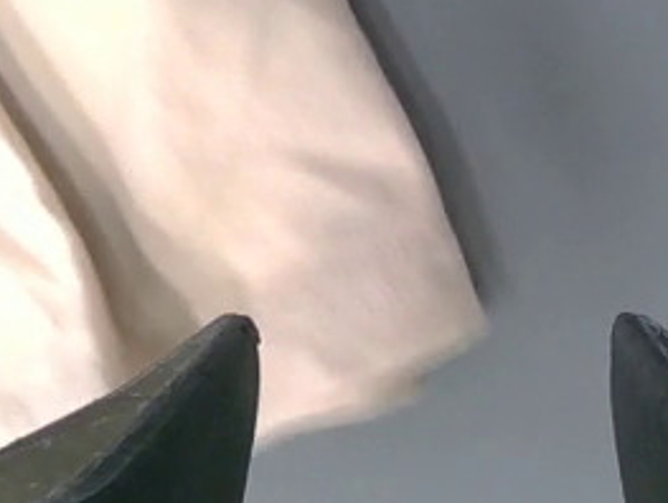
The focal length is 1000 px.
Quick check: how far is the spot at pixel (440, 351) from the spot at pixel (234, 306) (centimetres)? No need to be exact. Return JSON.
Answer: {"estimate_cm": 4}
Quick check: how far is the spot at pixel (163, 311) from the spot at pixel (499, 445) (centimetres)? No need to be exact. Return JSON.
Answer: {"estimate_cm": 8}
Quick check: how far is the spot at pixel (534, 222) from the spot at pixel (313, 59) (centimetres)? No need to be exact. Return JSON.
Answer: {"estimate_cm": 5}
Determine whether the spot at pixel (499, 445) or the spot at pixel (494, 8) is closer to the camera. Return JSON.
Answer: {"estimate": "spot at pixel (494, 8)"}
